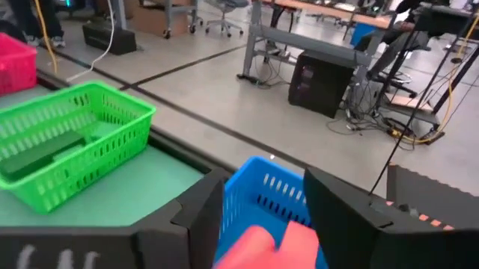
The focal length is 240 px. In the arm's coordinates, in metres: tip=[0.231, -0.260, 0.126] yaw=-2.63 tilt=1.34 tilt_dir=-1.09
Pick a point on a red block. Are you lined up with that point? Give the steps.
Red block: pixel (257, 243)
Where the gripper would land, going straight down: below the image
Error right in the image ≈ 0.015 m
Error up in the image ≈ 0.028 m
Image right, in the arm's axes = (cos(yaw), sin(yaw)) = (cos(-2.63), sin(-2.63)) = (-0.872, -0.490)
Image up, in the arm's axes = (-sin(yaw), cos(yaw)) = (0.490, -0.872)
Move = error right × image right + error up × image up = 0.015 × (-0.872, -0.490) + 0.028 × (0.490, -0.872) = (0.001, -0.032) m
Target = tip + move = (0.231, -0.260) + (0.001, -0.032) = (0.232, -0.292) m
Distance to move = √(0.001² + (-0.032)²) = 0.032 m
Lined up (within 0.02 m)? 0.032 ≥ 0.02, so no
